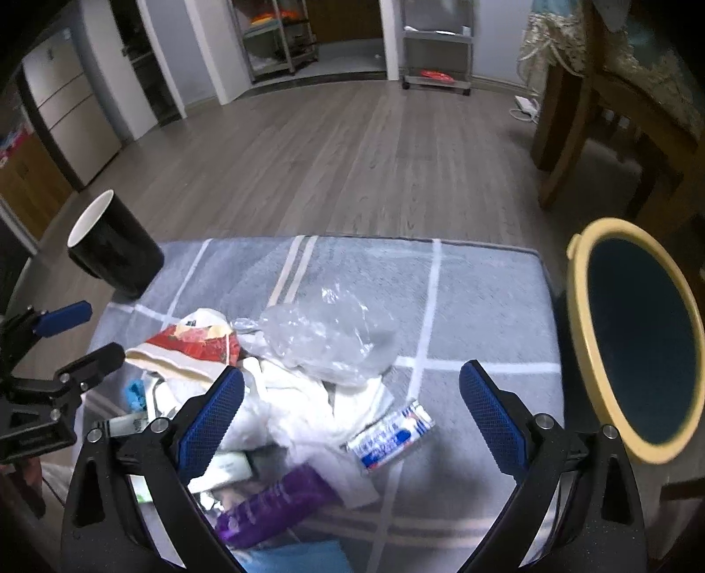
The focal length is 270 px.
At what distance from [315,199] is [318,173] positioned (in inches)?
4.50

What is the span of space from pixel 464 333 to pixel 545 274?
0.357 feet

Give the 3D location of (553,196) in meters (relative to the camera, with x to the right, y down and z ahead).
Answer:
(0.491, -0.232, 0.502)

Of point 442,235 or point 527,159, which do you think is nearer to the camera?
point 442,235

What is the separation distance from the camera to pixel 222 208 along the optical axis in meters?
0.685

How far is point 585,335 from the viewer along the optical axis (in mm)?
140

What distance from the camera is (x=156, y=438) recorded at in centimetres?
5.4

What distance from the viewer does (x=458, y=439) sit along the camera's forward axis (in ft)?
0.504

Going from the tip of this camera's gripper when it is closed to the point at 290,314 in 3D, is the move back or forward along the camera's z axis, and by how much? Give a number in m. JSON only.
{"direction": "forward", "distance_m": 0.040}

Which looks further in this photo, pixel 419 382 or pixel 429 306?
pixel 429 306

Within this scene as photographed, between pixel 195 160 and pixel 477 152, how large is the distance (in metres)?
1.083

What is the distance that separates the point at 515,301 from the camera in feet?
0.644

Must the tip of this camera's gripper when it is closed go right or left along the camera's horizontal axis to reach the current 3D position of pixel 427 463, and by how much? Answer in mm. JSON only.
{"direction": "right", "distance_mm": 48}

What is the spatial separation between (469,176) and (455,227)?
0.684 feet

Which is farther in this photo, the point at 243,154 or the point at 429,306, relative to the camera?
the point at 243,154

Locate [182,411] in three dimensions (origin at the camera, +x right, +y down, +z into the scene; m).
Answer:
(-0.056, 0.040, 0.070)

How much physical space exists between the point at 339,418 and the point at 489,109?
1.278m

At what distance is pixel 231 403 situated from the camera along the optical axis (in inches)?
3.63

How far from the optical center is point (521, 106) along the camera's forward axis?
86.6cm

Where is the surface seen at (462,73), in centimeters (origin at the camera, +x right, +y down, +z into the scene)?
(55.0, -109.4, 95.1)

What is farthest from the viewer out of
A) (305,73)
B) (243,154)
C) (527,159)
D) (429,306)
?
(305,73)

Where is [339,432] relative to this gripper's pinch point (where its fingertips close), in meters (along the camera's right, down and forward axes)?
(-0.010, 0.053, 0.026)

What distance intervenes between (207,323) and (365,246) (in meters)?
0.154

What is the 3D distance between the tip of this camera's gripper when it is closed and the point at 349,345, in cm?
3.3

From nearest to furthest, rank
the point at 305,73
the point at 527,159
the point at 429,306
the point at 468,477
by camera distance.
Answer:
the point at 468,477
the point at 429,306
the point at 527,159
the point at 305,73

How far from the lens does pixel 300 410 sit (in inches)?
6.55

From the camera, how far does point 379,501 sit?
0.457 feet
